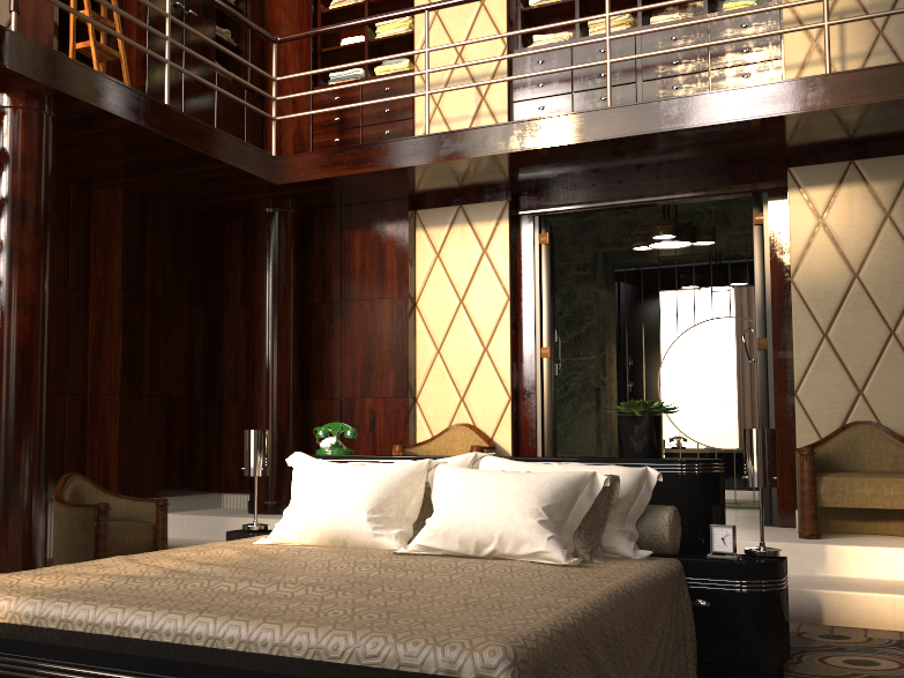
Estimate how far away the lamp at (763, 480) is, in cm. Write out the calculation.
Edges: (762, 428), (762, 557)
Real size ≈ 39.8 cm
Size in pixels = 557 - 428 = 129 px
Focal length ≈ 1020 px
Distance = focal length * real size / size in pixels = 1020 * 39.8 / 129 = 314.7 cm
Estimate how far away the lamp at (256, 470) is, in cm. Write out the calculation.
Edges: (256, 429), (255, 533)
Real size ≈ 40.5 cm
Size in pixels = sqrt((256 - 255)^2 + (533 - 429)^2) = 104 px
Distance = focal length * real size / size in pixels = 1020 * 40.5 / 104 = 397.2 cm
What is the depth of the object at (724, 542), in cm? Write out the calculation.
Edges: (722, 524), (722, 559)
Real size ≈ 10.6 cm
Size in pixels = 559 - 524 = 35 px
Distance = focal length * real size / size in pixels = 1020 * 10.6 / 35 = 308.9 cm
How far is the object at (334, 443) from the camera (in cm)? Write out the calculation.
Edges: (314, 434), (357, 434)
Real size ≈ 17.2 cm
Size in pixels = 357 - 314 = 43 px
Distance = focal length * real size / size in pixels = 1020 * 17.2 / 43 = 408.0 cm
